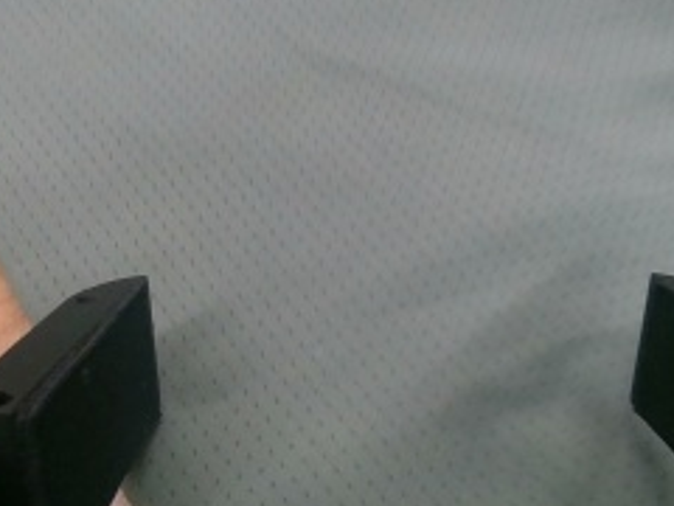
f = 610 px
what is distance of the cloth at <411, 175> to the camera
I need it in m.
0.123 meters

what is distance of pixel <231, 313> to the camera
I need it in m.
0.100 meters

what is distance of pixel <178, 276> to the camera
I need it in m.
0.102 meters

what is distance of pixel <599, 420> to the camera
I need it in m.
0.097 meters

what is distance of pixel <231, 57> to the camera
I need it in m.
0.138 meters

